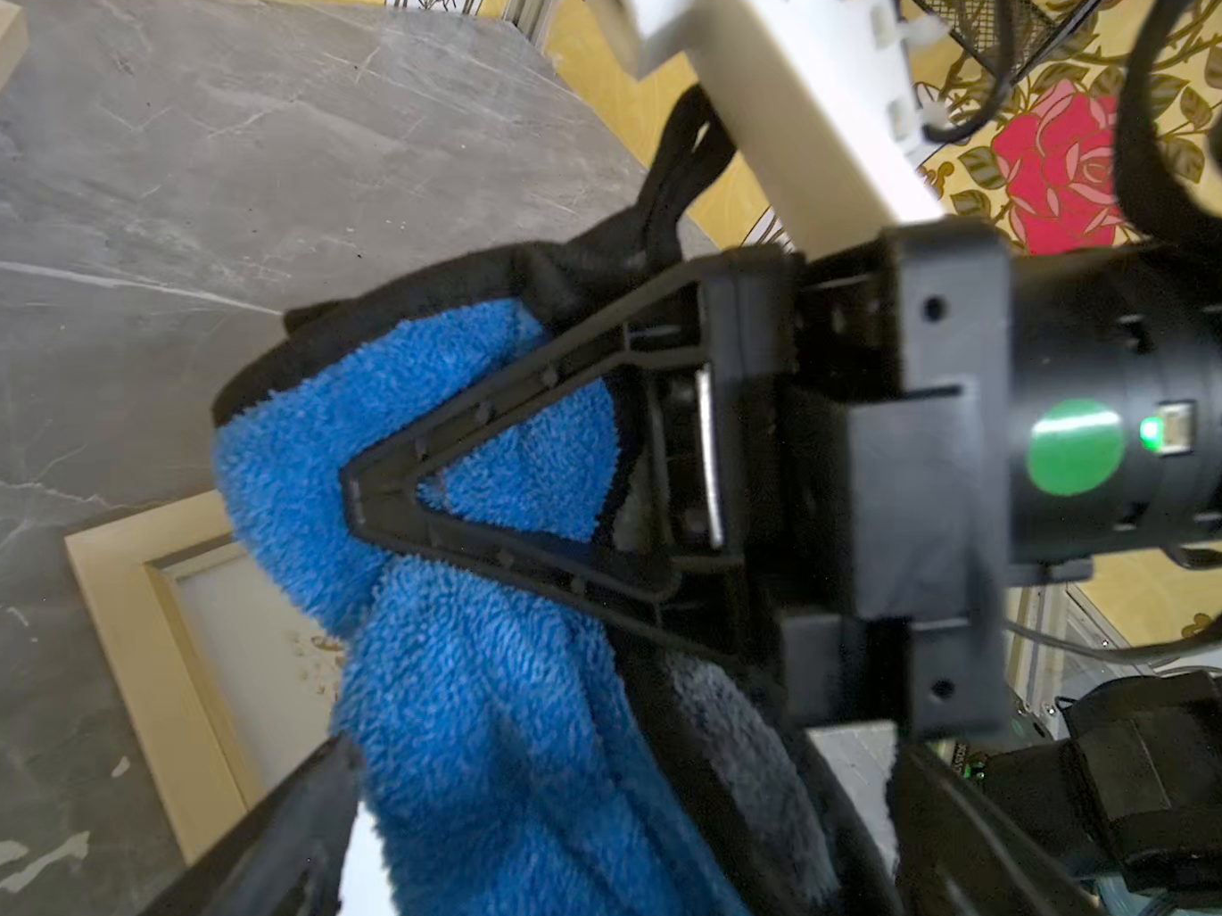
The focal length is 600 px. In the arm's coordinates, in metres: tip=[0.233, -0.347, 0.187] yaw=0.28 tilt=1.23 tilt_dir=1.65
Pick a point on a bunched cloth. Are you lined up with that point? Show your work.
Bunched cloth: pixel (494, 705)
Where the gripper would land, going straight down: (591, 784)
Gap right in the picture ≈ -0.018 m
Gap up in the picture ≈ 0.010 m
Picture right, in the arm's axes = (cos(yaw), sin(yaw)) = (cos(0.28), sin(0.28)) = (0.961, 0.276)
Picture up, in the arm's axes = (-sin(yaw), cos(yaw)) = (-0.276, 0.961)
Move = gap right · picture right + gap up · picture up = -0.018 · (0.961, 0.276) + 0.010 · (-0.276, 0.961) = (-0.020, 0.005) m
Goal = tip + move = (0.233, -0.347) + (-0.020, 0.005) = (0.213, -0.342) m
Distance to move = √((-0.020)² + 0.005²) = 0.021 m
Lined up (within 0.02 m)? 0.021 ≥ 0.02, so no
